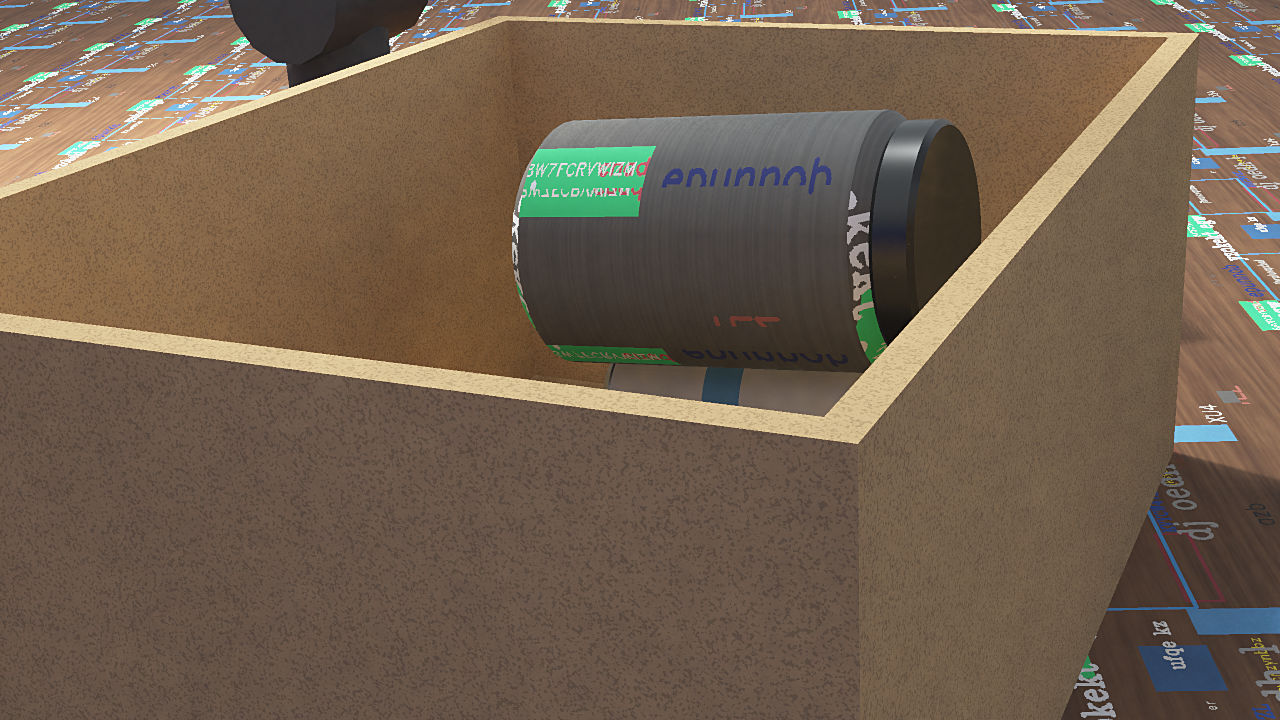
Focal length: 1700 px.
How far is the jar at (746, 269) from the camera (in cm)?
57.1
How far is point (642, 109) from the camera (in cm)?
73.1
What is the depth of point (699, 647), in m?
0.326
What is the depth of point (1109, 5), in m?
1.686
